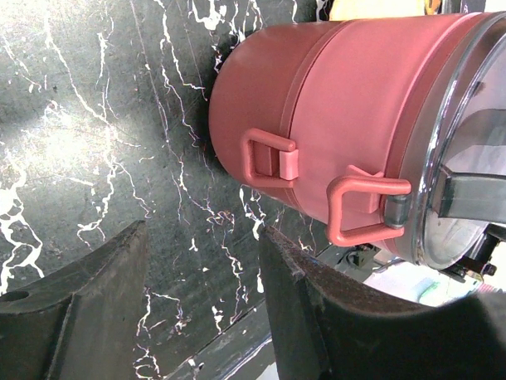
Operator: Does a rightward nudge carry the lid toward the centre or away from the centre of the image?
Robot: Away from the centre.
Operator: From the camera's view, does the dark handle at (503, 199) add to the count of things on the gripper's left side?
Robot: No.
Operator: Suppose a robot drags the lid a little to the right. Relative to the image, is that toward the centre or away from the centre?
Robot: Away from the centre.
